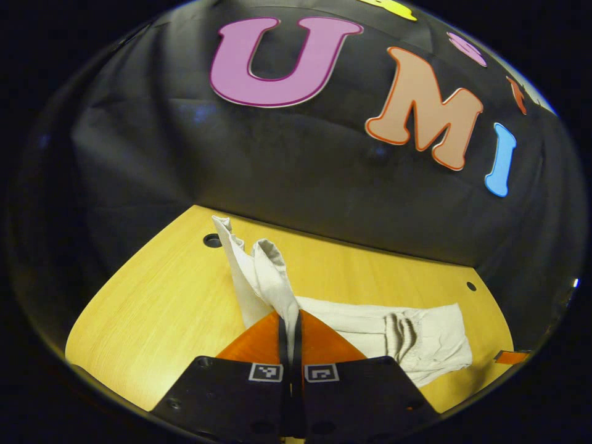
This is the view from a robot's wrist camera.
Tell me the depth offset from pixel (234, 115) to pixel (359, 266). 17.8cm behind.
What depth does the camera see pixel (224, 110) at? Pixel (224, 110) sits about 35.1cm away.
Between pixel (422, 132) and pixel (406, 255), how much farther out is the latter? That's about 28.4cm.
If you measured from the camera, would pixel (273, 142) or pixel (319, 205) be closer? Pixel (273, 142), by the look of it.
